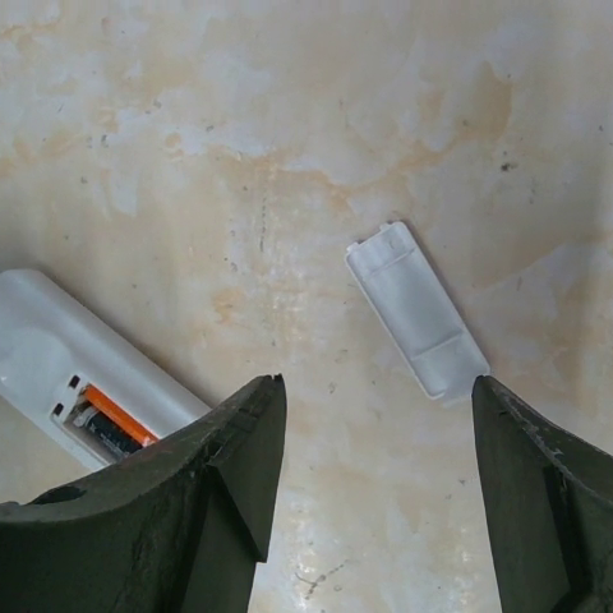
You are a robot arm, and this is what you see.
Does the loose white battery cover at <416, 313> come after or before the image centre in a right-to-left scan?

before

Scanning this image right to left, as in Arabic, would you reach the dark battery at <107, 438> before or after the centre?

after

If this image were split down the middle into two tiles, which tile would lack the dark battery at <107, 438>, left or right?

right

